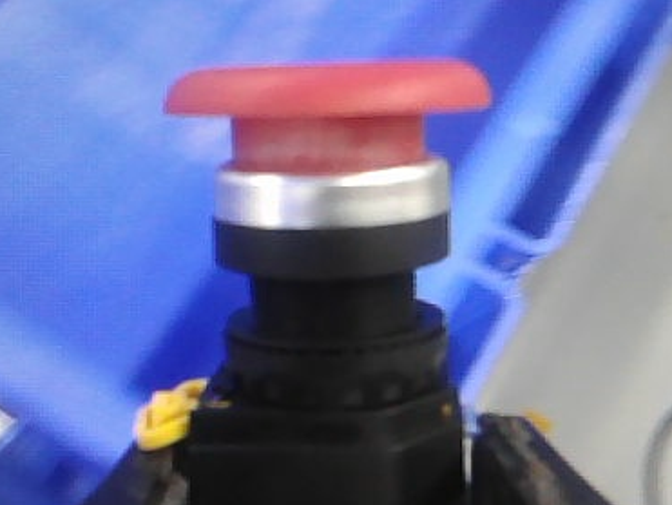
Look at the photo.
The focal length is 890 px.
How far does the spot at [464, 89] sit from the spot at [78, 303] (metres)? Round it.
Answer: 0.33 metres.
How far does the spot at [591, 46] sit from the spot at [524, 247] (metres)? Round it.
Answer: 0.61 metres.
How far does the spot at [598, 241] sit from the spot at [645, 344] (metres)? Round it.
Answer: 0.19 metres.
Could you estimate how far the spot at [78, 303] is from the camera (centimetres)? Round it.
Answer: 40 centimetres.
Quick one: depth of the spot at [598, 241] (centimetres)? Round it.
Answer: 145 centimetres.
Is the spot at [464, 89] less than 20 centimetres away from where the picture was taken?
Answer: Yep.
